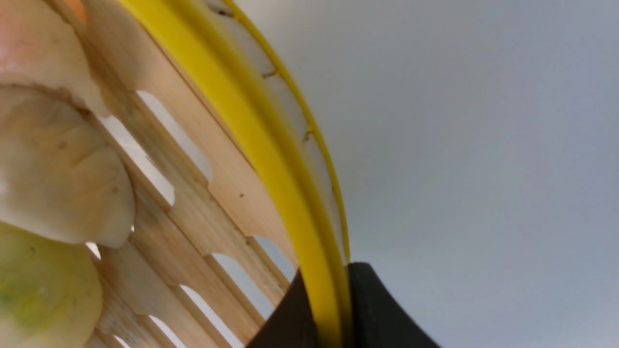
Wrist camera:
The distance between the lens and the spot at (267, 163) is 7 centimetres.
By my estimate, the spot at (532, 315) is 26 centimetres from the camera.
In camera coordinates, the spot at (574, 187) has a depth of 25 centimetres.
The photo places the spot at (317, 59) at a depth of 27 centimetres.
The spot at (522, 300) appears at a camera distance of 26 centimetres.
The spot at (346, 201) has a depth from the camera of 27 centimetres.
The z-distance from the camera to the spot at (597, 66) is 25 centimetres.
